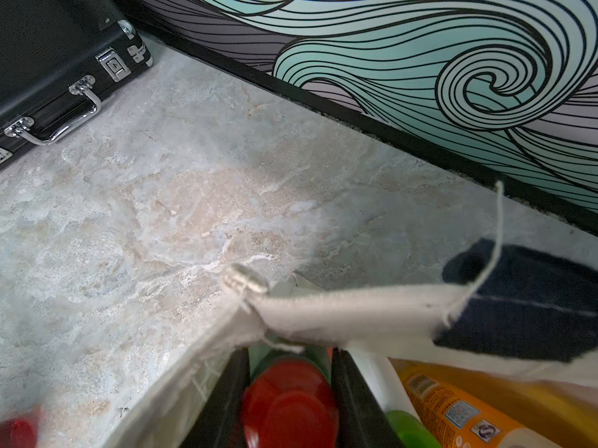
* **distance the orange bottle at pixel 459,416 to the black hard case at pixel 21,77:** 22.7 inches
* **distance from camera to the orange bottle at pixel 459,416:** 6.8 inches
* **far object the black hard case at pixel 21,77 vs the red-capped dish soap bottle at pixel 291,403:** The black hard case
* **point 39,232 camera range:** 12.8 inches
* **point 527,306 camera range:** 3.0 inches
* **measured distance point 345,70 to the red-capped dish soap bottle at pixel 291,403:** 14.6 inches
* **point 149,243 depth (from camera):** 12.6 inches
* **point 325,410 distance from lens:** 2.7 inches
